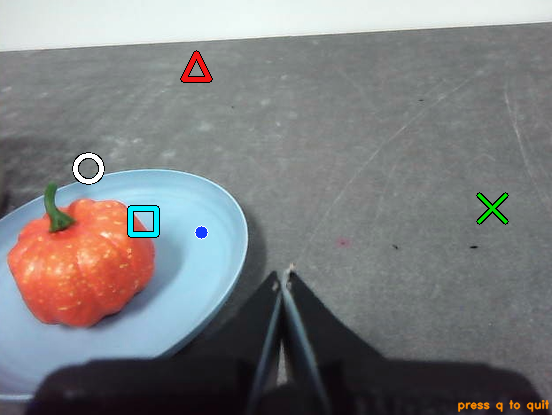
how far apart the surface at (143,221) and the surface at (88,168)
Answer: 0.127 m
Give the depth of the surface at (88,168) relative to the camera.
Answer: 0.412 m
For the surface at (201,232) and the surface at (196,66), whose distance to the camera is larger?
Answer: the surface at (196,66)
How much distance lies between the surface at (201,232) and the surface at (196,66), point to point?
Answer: 0.401 m
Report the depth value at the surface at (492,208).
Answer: 0.307 m
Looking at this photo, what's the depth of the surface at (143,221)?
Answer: 0.330 m
